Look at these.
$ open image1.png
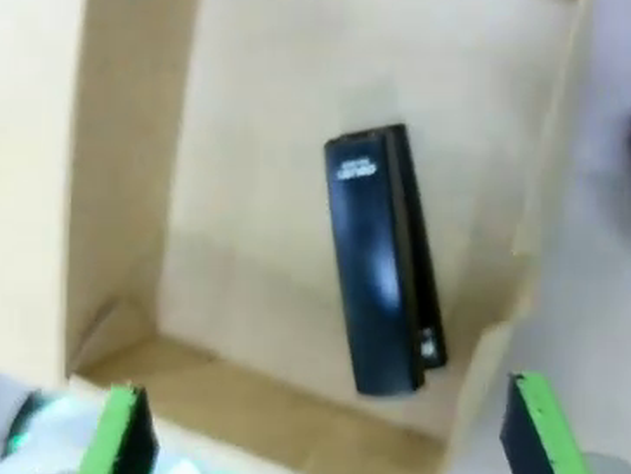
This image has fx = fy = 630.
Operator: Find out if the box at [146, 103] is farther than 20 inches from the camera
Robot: Nope.
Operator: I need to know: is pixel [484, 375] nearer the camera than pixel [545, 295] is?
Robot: Yep.
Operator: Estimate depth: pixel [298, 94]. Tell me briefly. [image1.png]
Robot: I'd estimate 11.7 inches.
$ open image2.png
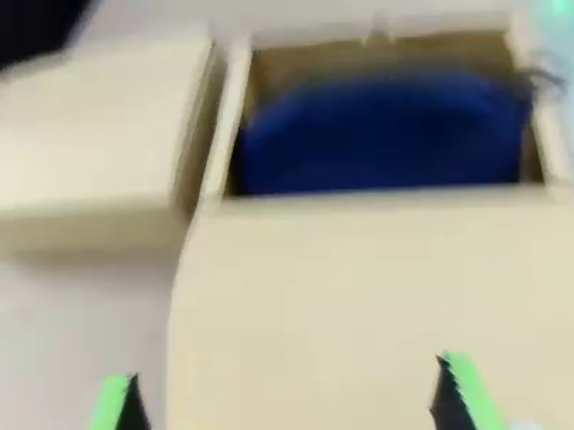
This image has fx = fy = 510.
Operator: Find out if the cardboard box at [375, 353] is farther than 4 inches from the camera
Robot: Yep.
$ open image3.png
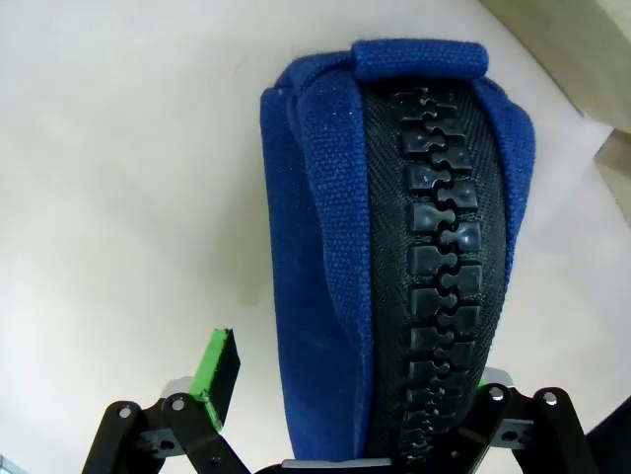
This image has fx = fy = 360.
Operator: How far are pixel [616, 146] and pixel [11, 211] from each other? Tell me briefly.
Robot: Roughly 12.5 inches in a straight line.
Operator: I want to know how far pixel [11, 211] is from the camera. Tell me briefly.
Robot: I'd estimate 5.9 inches.
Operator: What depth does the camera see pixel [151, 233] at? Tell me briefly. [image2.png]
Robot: Around 15.4 inches.
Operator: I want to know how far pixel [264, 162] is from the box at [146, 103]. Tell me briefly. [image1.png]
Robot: Roughly 2.6 inches.
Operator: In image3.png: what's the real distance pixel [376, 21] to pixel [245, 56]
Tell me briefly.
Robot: My estimate is 2.0 inches.
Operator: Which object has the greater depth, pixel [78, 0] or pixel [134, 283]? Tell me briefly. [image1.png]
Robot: Pixel [134, 283] is more distant.
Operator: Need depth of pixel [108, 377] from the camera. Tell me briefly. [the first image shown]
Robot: Roughly 11.7 inches.
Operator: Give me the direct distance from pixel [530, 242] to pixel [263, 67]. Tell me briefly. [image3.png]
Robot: Straight line: 5.9 inches.
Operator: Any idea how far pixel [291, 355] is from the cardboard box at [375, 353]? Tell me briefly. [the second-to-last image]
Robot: That's roughly 1.8 inches.
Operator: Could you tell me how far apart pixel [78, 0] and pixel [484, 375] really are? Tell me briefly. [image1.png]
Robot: 8.4 inches
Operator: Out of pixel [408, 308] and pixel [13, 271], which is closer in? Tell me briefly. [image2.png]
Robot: Pixel [408, 308] is closer.
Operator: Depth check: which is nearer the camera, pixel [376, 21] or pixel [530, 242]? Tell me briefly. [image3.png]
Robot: Looks like pixel [376, 21].
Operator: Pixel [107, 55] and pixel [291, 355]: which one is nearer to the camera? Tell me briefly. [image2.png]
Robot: Closer: pixel [291, 355]
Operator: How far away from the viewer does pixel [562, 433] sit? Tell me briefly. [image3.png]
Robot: Maybe 2.7 inches.
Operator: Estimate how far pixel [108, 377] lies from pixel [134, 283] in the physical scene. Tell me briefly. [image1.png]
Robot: Approximately 2.1 inches.
